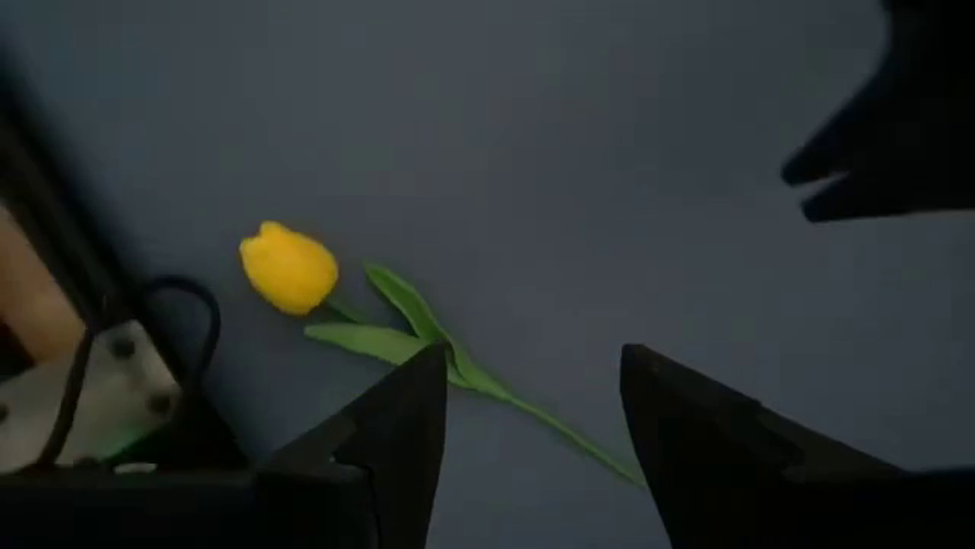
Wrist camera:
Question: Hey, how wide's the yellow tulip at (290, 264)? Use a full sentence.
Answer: In reality, the yellow tulip at (290, 264) is 4.3 cm wide.

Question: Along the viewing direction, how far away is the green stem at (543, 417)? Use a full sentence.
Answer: The depth of the green stem at (543, 417) is 30.1 cm.

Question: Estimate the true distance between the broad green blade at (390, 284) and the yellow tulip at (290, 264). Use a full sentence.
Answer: The segment joining the broad green blade at (390, 284) and the yellow tulip at (290, 264) has a length of 5.7 cm.

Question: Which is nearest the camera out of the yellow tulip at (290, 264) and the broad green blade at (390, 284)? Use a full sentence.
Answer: Of the yellow tulip at (290, 264) and the broad green blade at (390, 284), the camera is closer to the yellow tulip.

